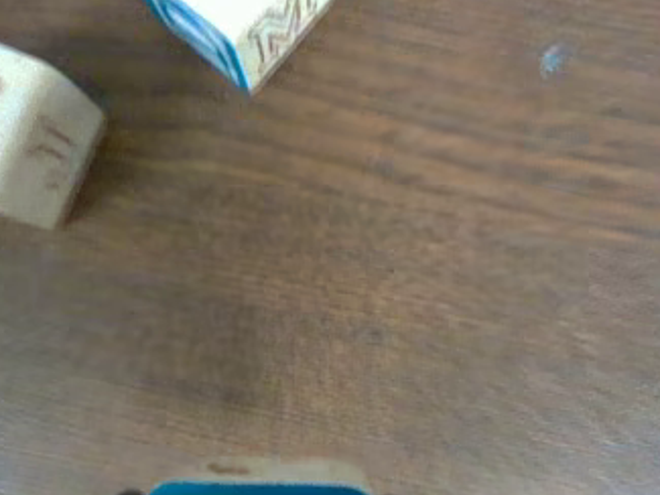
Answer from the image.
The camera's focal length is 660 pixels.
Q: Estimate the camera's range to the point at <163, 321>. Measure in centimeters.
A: 14.9
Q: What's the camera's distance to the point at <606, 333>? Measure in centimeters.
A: 14.7
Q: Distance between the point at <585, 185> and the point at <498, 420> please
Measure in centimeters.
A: 5.5
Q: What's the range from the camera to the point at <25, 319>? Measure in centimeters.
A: 15.0
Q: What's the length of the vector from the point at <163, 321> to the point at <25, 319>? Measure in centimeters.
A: 3.4
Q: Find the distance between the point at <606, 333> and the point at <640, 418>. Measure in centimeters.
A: 1.9
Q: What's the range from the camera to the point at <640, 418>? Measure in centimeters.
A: 14.5
